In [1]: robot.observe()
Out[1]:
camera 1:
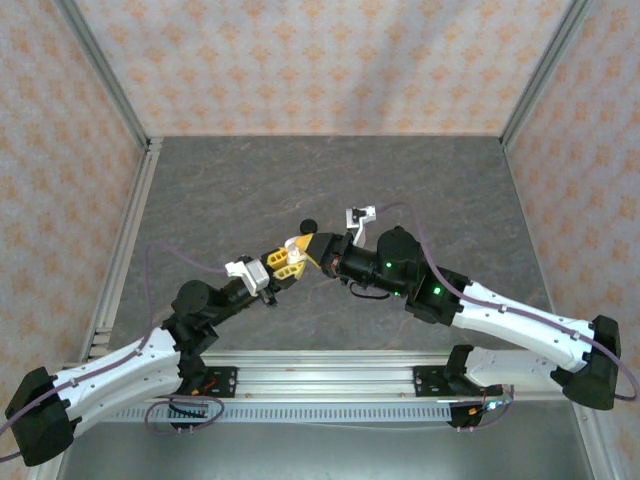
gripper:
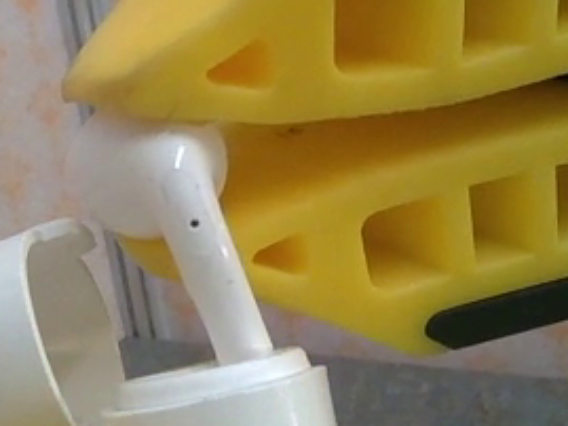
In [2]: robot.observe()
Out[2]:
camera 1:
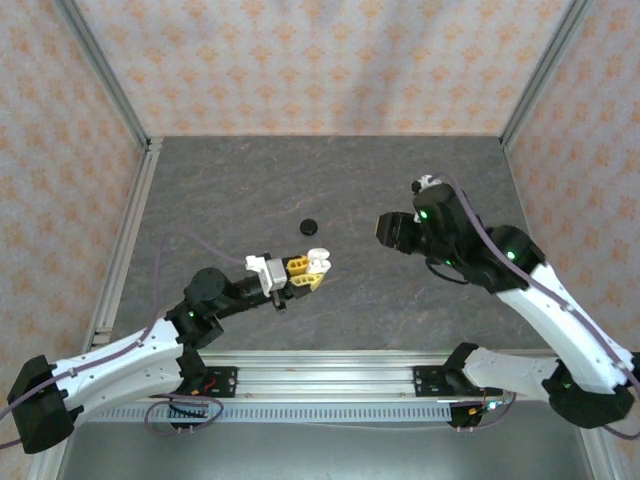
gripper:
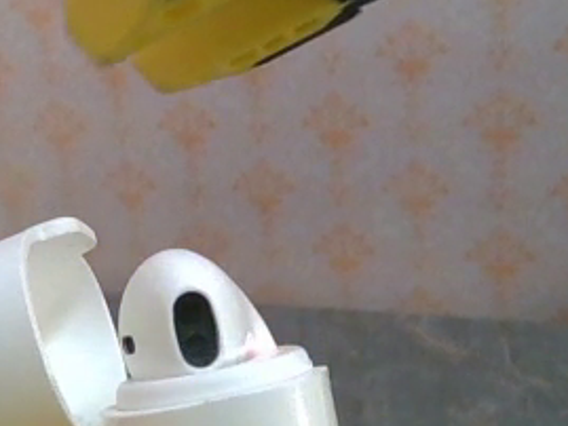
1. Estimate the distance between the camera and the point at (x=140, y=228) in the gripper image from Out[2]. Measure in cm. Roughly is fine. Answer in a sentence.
The distance between the camera and the point at (x=140, y=228) in the gripper image from Out[2] comes out to 84 cm.
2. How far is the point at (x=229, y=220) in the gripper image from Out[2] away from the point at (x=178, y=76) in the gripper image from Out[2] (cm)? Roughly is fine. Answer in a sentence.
Between the point at (x=229, y=220) in the gripper image from Out[2] and the point at (x=178, y=76) in the gripper image from Out[2], the distance is 56 cm.
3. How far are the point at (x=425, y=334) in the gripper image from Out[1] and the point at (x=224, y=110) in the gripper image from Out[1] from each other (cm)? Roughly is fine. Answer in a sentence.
Between the point at (x=425, y=334) in the gripper image from Out[1] and the point at (x=224, y=110) in the gripper image from Out[1], the distance is 4 cm.
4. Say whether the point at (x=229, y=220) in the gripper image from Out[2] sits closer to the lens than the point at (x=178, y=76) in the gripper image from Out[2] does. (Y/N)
N
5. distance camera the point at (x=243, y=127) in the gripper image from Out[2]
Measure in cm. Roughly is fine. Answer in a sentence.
The image puts the point at (x=243, y=127) in the gripper image from Out[2] at a depth of 77 cm.
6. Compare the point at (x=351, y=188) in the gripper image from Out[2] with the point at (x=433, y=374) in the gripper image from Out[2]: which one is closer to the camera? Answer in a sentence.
Of the point at (x=351, y=188) in the gripper image from Out[2] and the point at (x=433, y=374) in the gripper image from Out[2], the lower depth value goes to the point at (x=433, y=374) in the gripper image from Out[2].
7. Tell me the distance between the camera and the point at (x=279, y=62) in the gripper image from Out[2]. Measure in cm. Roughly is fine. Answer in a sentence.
The distance from the camera to the point at (x=279, y=62) in the gripper image from Out[2] is 74 cm.
